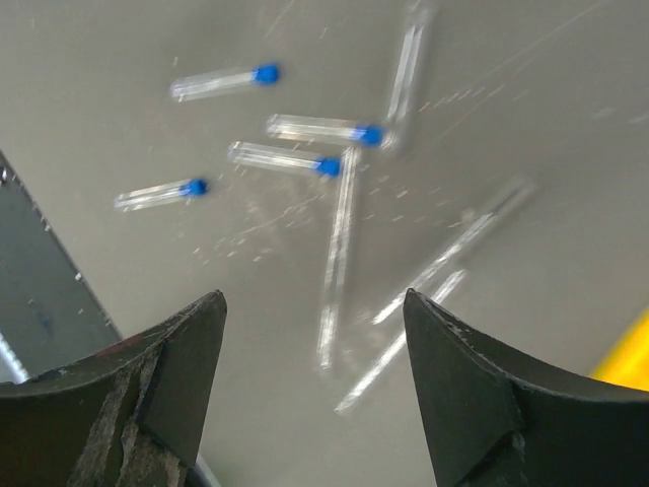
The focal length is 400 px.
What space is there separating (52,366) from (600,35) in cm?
52.3

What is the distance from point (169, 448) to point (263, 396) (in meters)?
0.26

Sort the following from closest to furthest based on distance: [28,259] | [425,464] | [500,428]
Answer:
1. [500,428]
2. [425,464]
3. [28,259]

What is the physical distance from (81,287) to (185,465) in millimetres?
322

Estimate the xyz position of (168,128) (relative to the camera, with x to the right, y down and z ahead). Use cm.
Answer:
(-12.8, -9.7, 32.5)

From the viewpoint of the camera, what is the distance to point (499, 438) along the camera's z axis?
70 millimetres

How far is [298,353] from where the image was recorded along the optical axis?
32.6cm

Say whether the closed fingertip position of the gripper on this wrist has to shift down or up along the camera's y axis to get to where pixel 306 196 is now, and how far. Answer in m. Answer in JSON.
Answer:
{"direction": "up", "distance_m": 0.059}

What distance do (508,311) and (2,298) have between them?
0.46 meters

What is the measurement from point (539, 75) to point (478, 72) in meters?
0.04

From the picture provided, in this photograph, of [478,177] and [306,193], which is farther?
[306,193]

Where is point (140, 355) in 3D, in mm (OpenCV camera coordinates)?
(-40, 24, 86)

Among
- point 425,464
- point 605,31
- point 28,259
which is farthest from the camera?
point 28,259

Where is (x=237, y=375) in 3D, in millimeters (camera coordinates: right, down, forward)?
(-75, 112, 343)

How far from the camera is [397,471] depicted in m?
0.32

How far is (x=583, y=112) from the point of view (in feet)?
0.84

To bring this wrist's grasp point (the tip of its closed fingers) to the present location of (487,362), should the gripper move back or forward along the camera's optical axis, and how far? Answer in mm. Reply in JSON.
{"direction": "back", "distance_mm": 66}

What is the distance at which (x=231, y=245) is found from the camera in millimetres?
326

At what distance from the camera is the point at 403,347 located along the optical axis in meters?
0.30

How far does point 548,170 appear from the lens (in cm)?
26.6

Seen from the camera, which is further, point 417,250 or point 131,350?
point 417,250

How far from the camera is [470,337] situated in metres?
0.10

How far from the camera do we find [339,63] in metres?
0.29

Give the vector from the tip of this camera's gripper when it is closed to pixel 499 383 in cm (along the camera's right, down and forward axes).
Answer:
(3.6, 0.5, -7.7)

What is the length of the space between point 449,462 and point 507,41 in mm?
266

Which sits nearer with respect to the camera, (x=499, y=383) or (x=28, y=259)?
(x=499, y=383)

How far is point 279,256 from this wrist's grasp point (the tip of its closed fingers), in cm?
17.3
